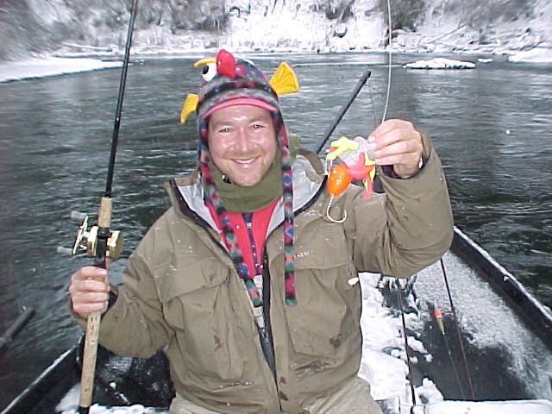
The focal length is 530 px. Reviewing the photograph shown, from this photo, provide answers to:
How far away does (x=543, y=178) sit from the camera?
1173cm

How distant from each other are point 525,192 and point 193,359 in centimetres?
1007

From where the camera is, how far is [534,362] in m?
3.94

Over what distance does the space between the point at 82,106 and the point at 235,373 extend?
21.9 m

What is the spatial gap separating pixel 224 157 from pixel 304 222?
1.58 feet

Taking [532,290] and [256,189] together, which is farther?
[532,290]

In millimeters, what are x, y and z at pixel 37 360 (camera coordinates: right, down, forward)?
(-2614, 1678, 5766)

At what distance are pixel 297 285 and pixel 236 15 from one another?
73009 mm

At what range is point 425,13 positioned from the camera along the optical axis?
60.2m

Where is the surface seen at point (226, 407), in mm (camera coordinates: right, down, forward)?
(-228, 923, 2420)

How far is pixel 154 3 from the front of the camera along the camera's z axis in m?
72.1

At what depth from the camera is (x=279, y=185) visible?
2.46 metres

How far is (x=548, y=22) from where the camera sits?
52750 mm

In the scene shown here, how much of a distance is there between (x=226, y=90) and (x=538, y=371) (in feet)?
10.2

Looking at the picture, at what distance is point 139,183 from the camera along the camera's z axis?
37.6 feet

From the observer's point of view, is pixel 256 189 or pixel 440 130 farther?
pixel 440 130

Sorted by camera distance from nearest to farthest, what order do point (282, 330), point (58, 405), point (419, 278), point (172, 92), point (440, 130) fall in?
point (282, 330), point (58, 405), point (419, 278), point (440, 130), point (172, 92)

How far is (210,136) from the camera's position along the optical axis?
8.22 ft

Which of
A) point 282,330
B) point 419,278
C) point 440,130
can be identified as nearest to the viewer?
point 282,330

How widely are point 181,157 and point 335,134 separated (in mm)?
4772

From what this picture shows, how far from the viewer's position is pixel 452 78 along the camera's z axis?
101 feet

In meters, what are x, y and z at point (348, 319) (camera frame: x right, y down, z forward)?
(0.33, 0.52, 2.43)

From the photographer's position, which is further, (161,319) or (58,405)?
(58,405)
